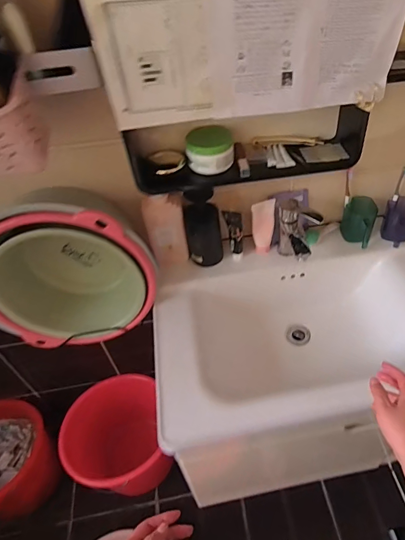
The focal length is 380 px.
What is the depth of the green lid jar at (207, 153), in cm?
76.0
